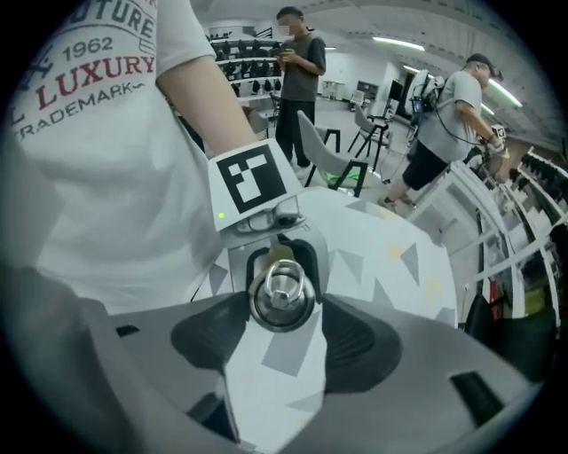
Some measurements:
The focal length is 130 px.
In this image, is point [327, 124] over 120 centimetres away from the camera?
Yep
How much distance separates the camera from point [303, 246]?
16.3 centimetres
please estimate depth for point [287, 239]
15.4 centimetres
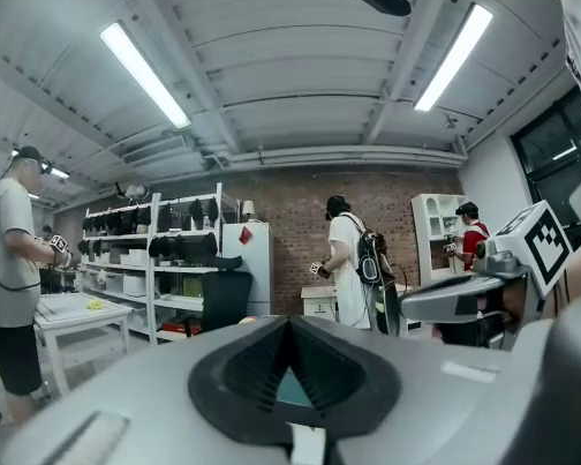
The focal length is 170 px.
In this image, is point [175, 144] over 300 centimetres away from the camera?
Nope
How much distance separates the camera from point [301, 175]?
266.6 centimetres
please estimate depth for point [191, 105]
162.5 centimetres
